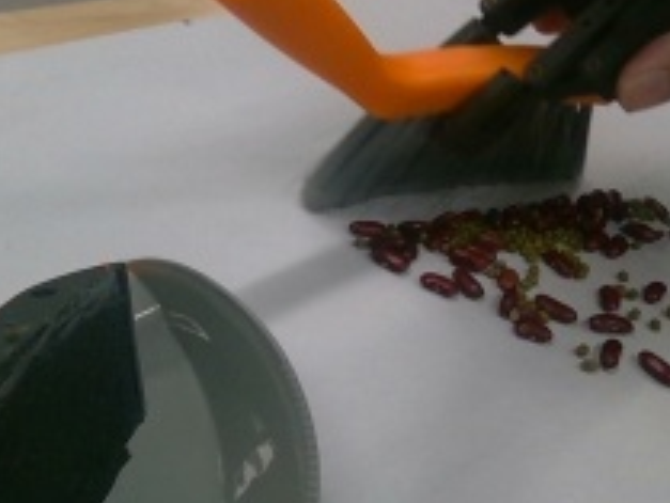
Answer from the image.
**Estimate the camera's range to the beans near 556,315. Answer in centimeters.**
25.7 centimeters

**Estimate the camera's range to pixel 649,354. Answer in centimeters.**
24.2 centimeters

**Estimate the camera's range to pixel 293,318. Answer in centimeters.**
24.8 centimeters

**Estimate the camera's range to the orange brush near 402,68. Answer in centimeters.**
24.6 centimeters

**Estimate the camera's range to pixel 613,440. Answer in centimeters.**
21.5 centimeters

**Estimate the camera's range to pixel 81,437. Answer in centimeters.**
7.6 centimeters

